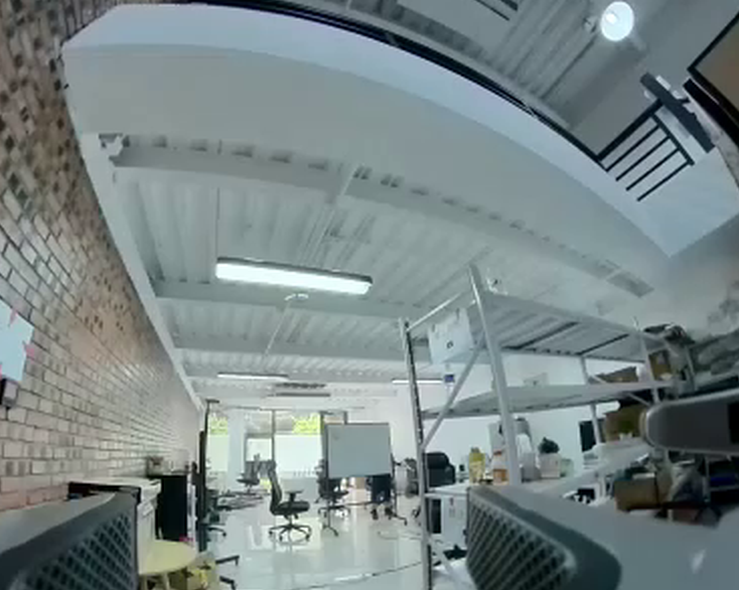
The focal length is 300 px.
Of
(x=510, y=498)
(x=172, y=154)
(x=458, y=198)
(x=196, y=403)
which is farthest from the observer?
(x=196, y=403)

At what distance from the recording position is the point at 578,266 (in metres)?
2.970

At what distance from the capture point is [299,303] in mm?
3096

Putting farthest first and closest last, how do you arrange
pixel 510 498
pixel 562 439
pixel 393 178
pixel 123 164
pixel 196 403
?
pixel 196 403
pixel 562 439
pixel 393 178
pixel 123 164
pixel 510 498

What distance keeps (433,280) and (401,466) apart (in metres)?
4.203

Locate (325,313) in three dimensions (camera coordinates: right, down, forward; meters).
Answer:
(-0.459, 0.187, 3.193)

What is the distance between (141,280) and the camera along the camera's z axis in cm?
195.5

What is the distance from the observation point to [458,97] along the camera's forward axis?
1.360 meters

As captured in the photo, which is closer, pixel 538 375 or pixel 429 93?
pixel 429 93

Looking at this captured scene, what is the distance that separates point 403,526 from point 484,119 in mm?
5069

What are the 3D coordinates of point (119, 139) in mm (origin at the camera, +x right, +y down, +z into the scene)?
(-1175, -833, 1145)

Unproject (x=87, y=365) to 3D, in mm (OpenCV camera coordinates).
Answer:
(-1400, 317, 1096)

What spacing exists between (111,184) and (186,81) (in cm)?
83.1

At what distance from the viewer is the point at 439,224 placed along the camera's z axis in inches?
86.28

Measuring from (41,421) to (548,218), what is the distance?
9.459 ft

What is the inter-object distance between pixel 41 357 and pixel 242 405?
3751 millimetres

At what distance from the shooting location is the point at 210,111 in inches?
40.85

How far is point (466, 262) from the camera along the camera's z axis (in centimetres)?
302.8

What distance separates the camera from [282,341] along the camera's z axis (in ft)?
13.851

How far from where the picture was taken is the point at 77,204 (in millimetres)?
945

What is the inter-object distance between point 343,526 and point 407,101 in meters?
5.203

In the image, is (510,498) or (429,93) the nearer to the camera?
(510,498)

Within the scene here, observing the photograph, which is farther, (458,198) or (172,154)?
(458,198)
